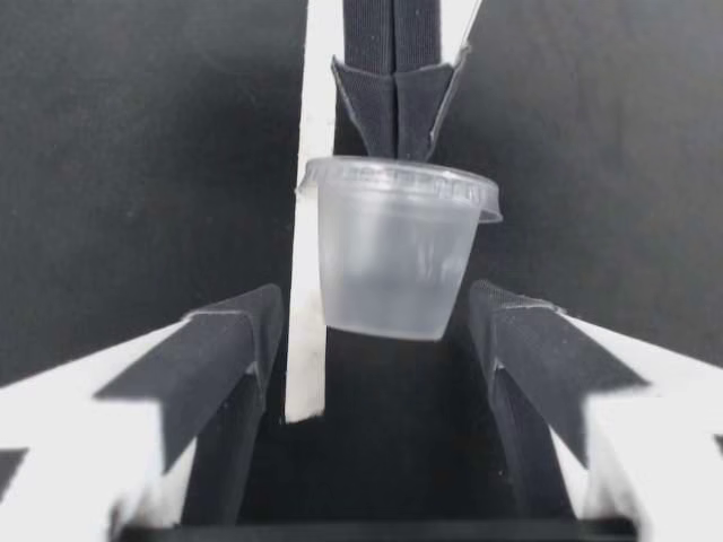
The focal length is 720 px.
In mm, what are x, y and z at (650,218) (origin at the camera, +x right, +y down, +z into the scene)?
(68, -12, 184)

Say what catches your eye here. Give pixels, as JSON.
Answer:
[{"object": "cup", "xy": [397, 254]}]

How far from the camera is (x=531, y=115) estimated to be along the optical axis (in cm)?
19.2

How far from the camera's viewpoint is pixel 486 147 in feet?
0.619

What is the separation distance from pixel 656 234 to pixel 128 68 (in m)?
0.144

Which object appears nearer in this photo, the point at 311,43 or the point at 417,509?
the point at 417,509

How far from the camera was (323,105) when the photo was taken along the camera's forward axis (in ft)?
0.622

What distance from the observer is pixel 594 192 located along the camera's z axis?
18.6 centimetres

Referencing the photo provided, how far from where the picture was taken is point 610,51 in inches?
7.89

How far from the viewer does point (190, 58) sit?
0.192 meters

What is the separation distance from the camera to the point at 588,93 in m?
0.196

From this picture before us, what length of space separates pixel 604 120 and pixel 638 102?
0.012 meters

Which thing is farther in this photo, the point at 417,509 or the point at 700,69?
the point at 700,69

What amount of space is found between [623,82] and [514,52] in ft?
0.101

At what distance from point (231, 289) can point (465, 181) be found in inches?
2.71

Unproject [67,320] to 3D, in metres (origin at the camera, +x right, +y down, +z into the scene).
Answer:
(-0.074, 0.012, 0.168)

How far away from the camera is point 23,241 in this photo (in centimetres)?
17.3
